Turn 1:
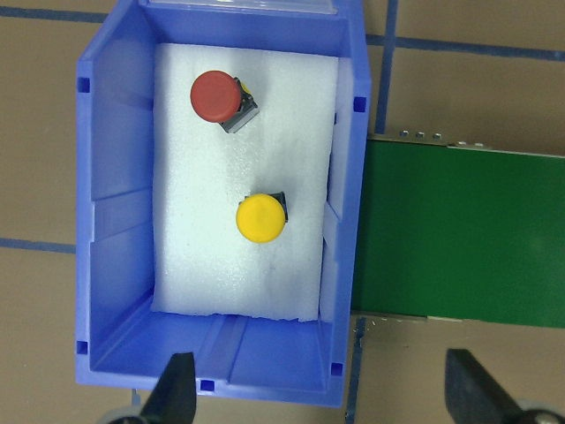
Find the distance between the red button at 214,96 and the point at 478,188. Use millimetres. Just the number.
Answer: 233
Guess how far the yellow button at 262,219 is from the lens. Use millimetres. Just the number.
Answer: 318
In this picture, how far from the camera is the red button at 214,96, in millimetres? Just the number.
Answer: 307
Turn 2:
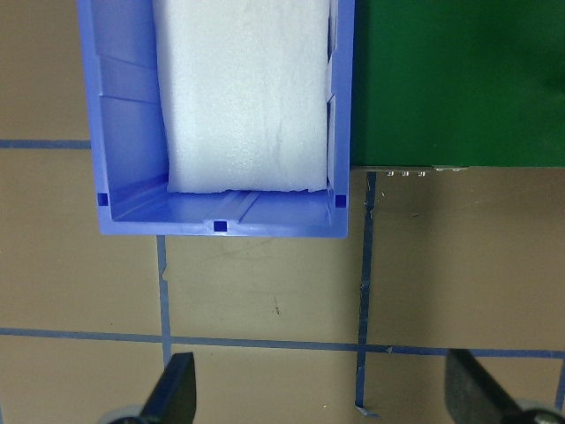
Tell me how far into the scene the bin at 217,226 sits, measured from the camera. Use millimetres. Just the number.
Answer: 326
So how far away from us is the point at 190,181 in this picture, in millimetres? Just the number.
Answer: 428
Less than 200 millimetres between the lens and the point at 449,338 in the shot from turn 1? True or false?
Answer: False.
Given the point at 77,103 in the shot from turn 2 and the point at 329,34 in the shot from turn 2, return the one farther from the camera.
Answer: point at 77,103 in the shot from turn 2
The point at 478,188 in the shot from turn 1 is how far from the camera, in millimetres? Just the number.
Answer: 351
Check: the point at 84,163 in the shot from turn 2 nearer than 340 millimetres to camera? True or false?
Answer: False.
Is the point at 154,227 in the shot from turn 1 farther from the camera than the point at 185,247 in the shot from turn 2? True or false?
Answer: False.
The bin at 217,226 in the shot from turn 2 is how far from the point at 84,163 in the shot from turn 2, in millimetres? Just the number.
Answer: 233
